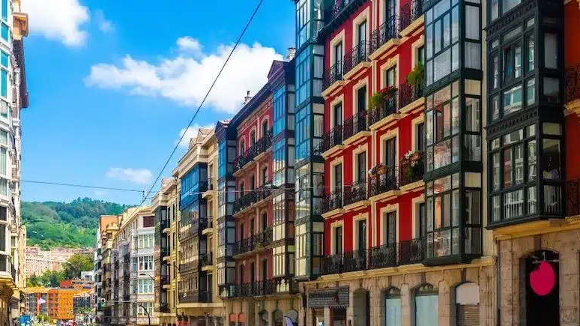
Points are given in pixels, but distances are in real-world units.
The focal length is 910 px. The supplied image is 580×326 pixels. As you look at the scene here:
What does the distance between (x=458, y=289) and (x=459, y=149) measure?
4.95 meters

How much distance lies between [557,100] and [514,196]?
2.91m

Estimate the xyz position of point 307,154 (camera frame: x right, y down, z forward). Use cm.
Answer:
(86, -40, 4400)

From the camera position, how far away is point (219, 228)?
62099mm

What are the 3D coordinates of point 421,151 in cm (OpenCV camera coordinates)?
(474, -40, 3261)

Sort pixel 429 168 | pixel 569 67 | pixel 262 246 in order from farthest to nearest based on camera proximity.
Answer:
1. pixel 262 246
2. pixel 429 168
3. pixel 569 67

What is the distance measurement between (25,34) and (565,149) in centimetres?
3752

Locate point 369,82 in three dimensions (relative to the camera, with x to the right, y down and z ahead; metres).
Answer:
(3.32, -3.40, 37.97)

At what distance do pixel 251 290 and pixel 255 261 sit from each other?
6.05ft

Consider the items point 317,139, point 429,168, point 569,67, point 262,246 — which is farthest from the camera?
point 262,246

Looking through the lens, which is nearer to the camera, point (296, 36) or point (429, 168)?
point (429, 168)

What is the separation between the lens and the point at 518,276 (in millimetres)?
25940

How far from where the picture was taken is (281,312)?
163 feet

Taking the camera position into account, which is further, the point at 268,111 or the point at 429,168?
the point at 268,111

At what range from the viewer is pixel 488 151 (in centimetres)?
2674

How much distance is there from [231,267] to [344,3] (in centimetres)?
2344

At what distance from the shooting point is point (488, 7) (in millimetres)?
27548

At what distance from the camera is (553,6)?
961 inches

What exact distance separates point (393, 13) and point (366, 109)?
4.45m

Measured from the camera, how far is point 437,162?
3010 centimetres

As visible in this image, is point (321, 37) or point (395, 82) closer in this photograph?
point (395, 82)

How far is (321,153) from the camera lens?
142 feet

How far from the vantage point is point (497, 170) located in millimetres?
26170
